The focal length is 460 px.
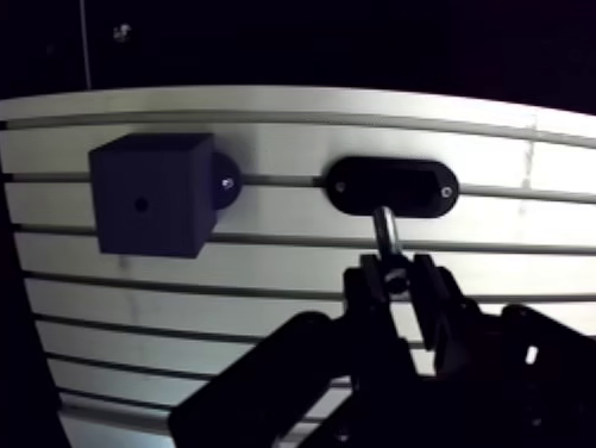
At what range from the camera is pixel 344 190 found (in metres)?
0.345

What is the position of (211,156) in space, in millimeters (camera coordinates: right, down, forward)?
(-65, -50, 333)

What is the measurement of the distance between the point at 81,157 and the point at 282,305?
0.713 ft

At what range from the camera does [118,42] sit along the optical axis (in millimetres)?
326

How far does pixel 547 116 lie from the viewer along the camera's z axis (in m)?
0.324

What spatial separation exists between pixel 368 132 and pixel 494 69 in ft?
0.372

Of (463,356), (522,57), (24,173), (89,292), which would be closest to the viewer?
(463,356)

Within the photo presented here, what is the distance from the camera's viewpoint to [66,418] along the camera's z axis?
455 millimetres

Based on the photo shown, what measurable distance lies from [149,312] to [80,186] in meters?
0.132

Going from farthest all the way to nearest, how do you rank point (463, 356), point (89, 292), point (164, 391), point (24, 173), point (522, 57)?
point (164, 391)
point (89, 292)
point (24, 173)
point (522, 57)
point (463, 356)

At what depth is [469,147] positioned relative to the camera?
1.107 feet

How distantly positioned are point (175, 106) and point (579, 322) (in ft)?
1.389

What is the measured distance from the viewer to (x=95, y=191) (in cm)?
29.2

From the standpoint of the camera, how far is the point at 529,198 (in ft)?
1.150

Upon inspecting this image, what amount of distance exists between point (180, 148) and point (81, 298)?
21.7 cm

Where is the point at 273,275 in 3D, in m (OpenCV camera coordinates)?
(-0.021, 0.044, 0.385)

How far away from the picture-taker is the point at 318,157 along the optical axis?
349mm

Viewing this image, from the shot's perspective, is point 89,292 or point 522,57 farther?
point 89,292

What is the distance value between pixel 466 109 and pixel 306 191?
14.2 centimetres

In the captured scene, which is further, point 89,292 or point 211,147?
point 89,292

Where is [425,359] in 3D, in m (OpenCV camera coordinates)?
(0.120, 0.128, 0.409)

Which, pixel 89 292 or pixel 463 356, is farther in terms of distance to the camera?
pixel 89 292

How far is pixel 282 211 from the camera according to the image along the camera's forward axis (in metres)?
0.365
